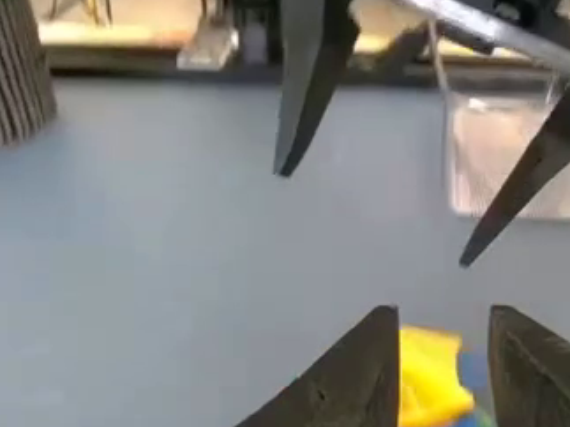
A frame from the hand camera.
- In this image, which is closer: point <214, 145> or point <449, 214>?
= point <449, 214>
- Please tell me the depth of point <422, 0> as seen from the camera. Give it in cm. Just the number.
= 19.2
- I'd like to know how much farther point <52, 110> is than point <119, 316> from where the camera is. Give it in cm. Just the number.
= 22.1
- Looking at this photo, is point <182, 113> farther from the camera than point <71, 202>? Reply YES or NO.
= YES
- what is distance between point <71, 202> and point <422, 0>
Give it in cm. Just the number.
= 33.8
- Measure how far point <449, 214> and point <52, 110> are from each other. Give it in cm. Just the number.
= 37.8
